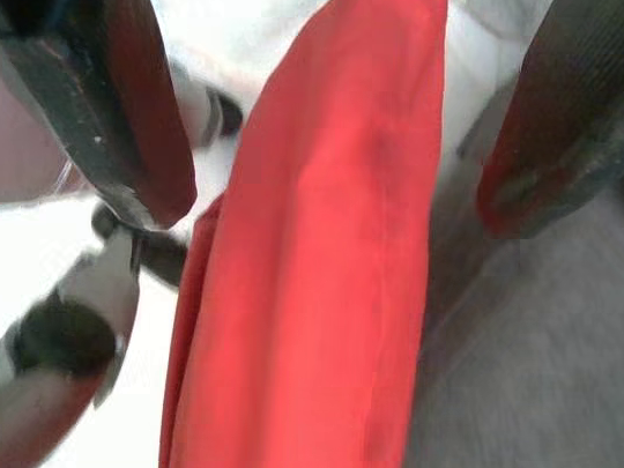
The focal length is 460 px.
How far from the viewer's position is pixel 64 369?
34.8 cm

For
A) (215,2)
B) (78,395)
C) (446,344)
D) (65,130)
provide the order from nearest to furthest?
(65,130), (78,395), (446,344), (215,2)

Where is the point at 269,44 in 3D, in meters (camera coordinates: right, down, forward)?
(-0.060, -0.269, 0.641)

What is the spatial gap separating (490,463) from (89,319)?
34.7 cm

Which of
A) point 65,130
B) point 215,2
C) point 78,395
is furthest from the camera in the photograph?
point 215,2

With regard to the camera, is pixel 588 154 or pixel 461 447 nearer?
pixel 588 154

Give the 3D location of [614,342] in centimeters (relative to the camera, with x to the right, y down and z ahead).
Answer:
(22.6, 8.1, 34.5)

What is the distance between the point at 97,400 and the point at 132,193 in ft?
1.15

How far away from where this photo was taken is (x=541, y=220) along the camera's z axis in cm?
8.4

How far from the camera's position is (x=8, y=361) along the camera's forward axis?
0.38m

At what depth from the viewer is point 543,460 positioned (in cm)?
35.4

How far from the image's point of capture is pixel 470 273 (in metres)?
0.42

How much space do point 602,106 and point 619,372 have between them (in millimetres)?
363

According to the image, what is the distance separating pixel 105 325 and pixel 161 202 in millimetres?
354

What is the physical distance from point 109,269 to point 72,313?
8.0 centimetres

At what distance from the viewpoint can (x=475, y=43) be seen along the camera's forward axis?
0.69m

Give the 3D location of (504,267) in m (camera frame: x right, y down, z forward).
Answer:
(0.163, 0.029, 0.388)

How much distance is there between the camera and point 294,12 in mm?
635

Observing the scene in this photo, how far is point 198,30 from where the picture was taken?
629 millimetres

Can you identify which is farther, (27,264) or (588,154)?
(27,264)

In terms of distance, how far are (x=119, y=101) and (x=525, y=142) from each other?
0.222ft

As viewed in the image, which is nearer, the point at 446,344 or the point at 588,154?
the point at 588,154

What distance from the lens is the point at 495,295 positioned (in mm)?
385
